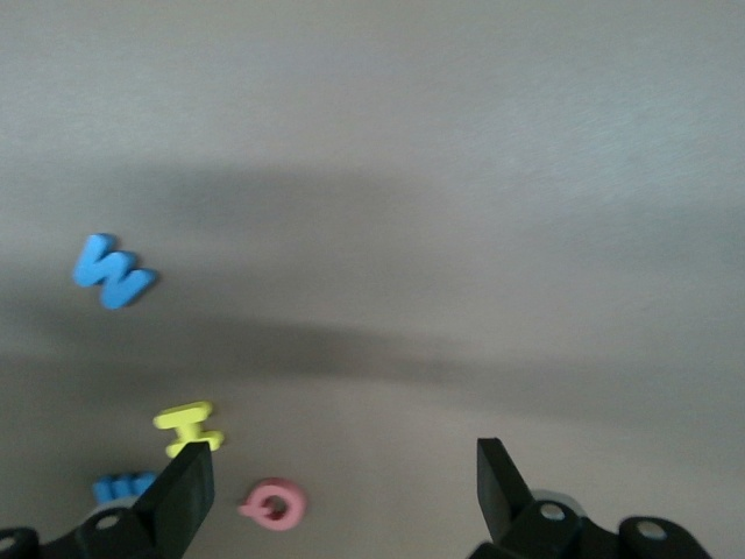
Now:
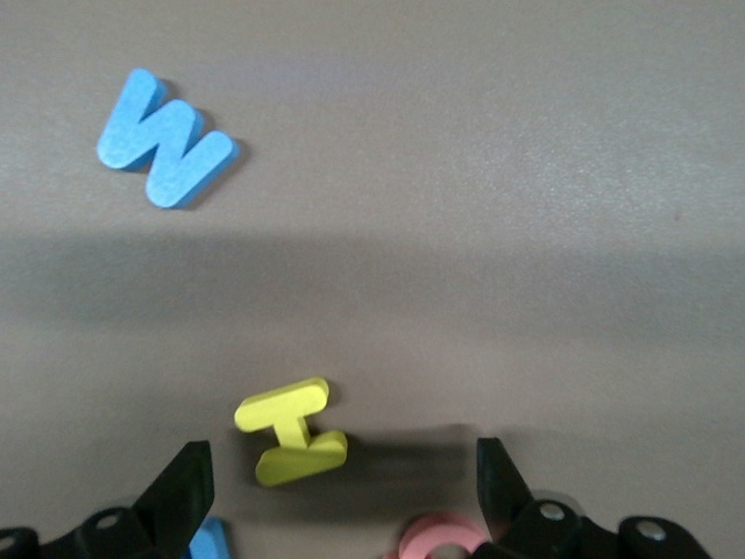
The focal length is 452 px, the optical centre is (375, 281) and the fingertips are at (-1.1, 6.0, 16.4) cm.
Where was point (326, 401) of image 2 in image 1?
[211, 413]
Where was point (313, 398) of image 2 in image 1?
[199, 414]
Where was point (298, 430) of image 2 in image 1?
[191, 430]
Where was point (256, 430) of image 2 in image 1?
[165, 429]
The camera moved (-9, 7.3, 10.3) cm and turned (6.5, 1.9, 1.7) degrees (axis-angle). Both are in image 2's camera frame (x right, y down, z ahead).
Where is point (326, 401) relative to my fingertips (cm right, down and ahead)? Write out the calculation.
Match in image 1: (211, 413)
Lens distortion: small
Without the rotation = (211, 413) rotated by (-6.5, -1.9, -1.7) degrees = (191, 478)
Parallax in x = 191 - 326 = -135 px
Pixels from centre = 191 - 375 = -184 px
Depth = (focal length * move right - pixels from centre * move ahead) / parallax = (452 * (-9) - (-184) * 10.3) / (-135) = (-4068 - (-1895.2)) / (-135) = -2172.8 / (-135) = 16.1 cm
Right of the camera = (x - centre x) * depth / focal length = (326 - 375) * 16.1 / 452 = -1.7 cm
Down from the camera = (y - centre y) * depth / focal length = (401 - 281) * 16.1 / 452 = 4.3 cm
Offset = (right, down, depth) - fingertips = (-1.7, 4.3, 16.1) - (-1.1, 6.0, 16.4) = (-0.6, -1.7, -0.3) cm
Between the fingers? maybe
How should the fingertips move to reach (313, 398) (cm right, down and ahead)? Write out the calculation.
Match in image 1: (199, 414)
Lens distortion: small
Without the rotation = (199, 414) rotated by (-6.5, -1.9, -1.7) degrees = (179, 480)
Parallax in x = 179 - 313 = -134 px
Pixels from centre = 179 - 375 = -196 px
Depth = (focal length * move right - pixels from centre * move ahead) / parallax = (452 * (-9) - (-196) * 10.3) / (-134) = (-4068 - (-2018.8)) / (-134) = -2049.2 / (-134) = 15.3 cm
Right of the camera = (x - centre x) * depth / focal length = (313 - 375) * 15.3 / 452 = -2.1 cm
Down from the camera = (y - centre y) * depth / focal length = (398 - 281) * 15.3 / 452 = 4.0 cm
Offset = (right, down, depth) - fingertips = (-2.1, 4.0, 15.3) - (-1.1, 6.0, 16.4) = (-1.0, -2.0, -1.1) cm
Between the fingers? no
